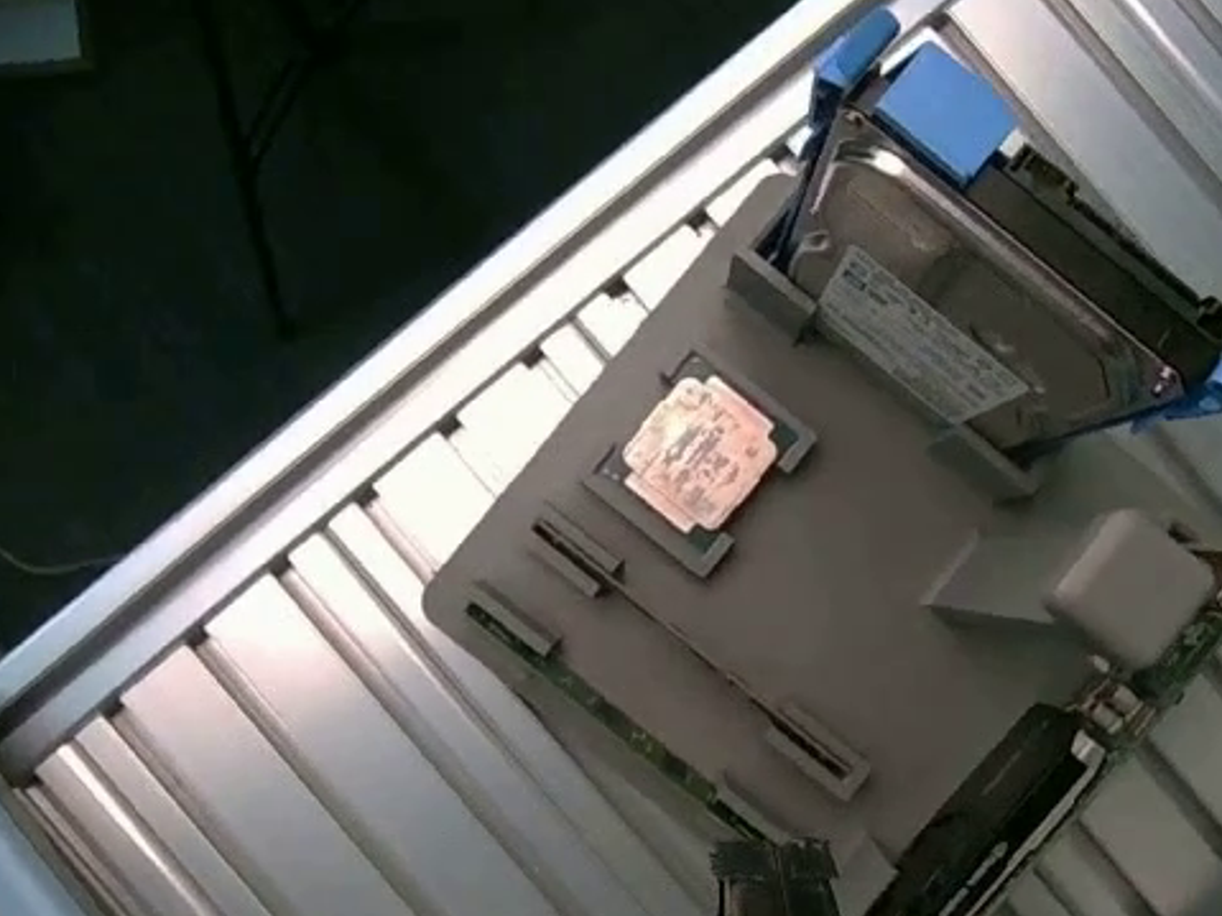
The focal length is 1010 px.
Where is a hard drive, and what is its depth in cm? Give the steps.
Pixel: (998, 299)
Edges: (813, 156), (1150, 409)
Size in pixels = sqrt((1150 - 813)**2 + (409 - 156)**2) = 421 px
Real size ~ 10.3 cm
Distance from the camera = focal length * real size / size in pixels = 1010 * 10.3 / 421 = 24.7 cm
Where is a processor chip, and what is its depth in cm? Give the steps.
Pixel: (697, 458)
Edges: (653, 510), (744, 399)
Size in pixels = sqrt((744 - 653)**2 + (510 - 399)**2) = 144 px
Real size ~ 5.0 cm
Distance from the camera = focal length * real size / size in pixels = 1010 * 5.0 / 144 = 35.1 cm
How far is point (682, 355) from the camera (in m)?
0.35
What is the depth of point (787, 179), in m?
0.37
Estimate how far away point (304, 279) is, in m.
1.19
